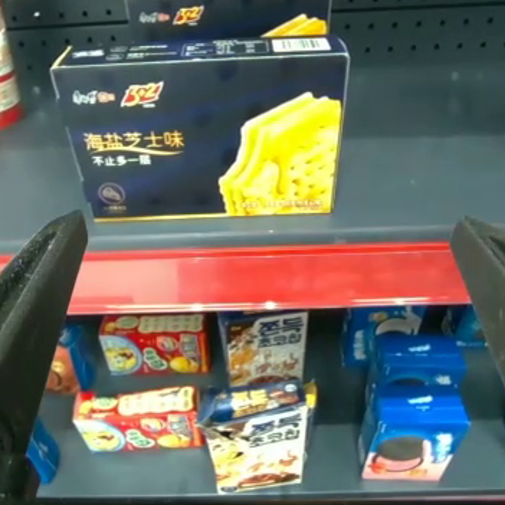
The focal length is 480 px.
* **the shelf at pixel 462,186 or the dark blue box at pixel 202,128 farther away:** the shelf
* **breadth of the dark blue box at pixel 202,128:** 104 millimeters
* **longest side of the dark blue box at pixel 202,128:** 157 millimeters
